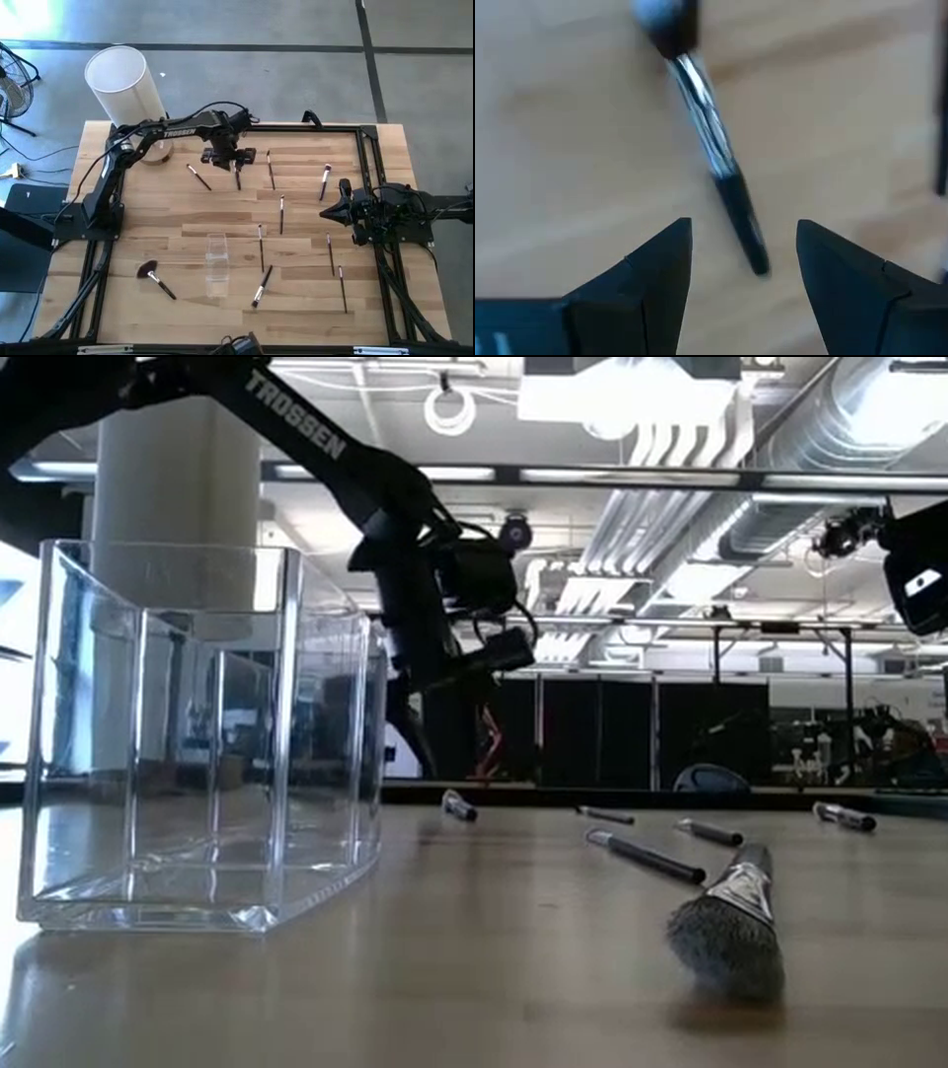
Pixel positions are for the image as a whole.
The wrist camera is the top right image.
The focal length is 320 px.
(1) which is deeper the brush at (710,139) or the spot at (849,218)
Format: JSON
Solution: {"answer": "spot at (849,218)"}
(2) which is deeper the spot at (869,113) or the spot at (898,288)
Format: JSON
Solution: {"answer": "spot at (869,113)"}
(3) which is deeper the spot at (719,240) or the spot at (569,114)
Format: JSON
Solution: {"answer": "spot at (719,240)"}
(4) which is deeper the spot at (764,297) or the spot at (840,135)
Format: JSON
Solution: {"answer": "spot at (764,297)"}
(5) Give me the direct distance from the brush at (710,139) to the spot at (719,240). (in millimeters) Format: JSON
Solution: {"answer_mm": 51}
